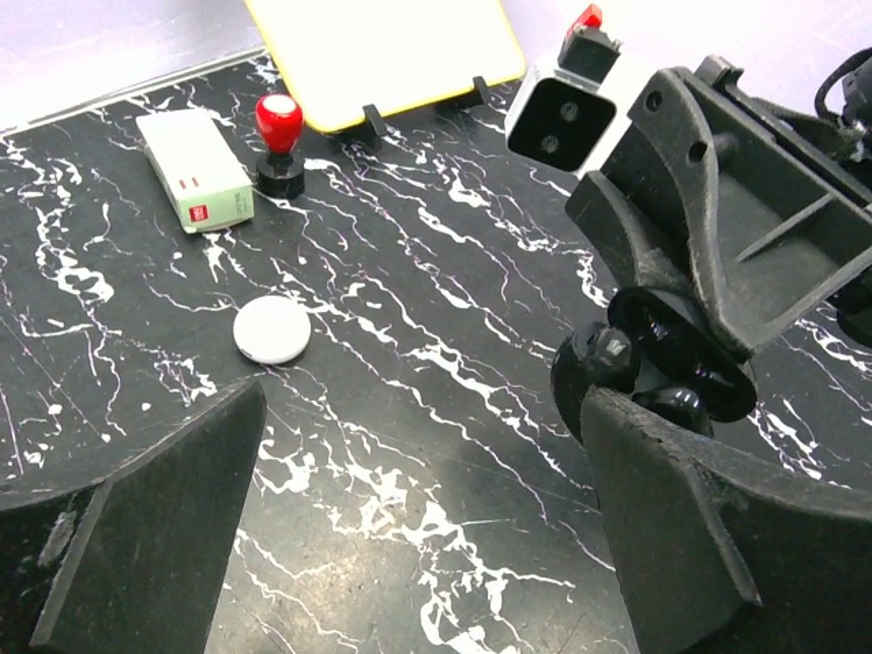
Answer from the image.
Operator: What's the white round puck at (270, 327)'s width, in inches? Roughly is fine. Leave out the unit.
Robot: 2
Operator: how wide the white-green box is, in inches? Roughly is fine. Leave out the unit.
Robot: 2
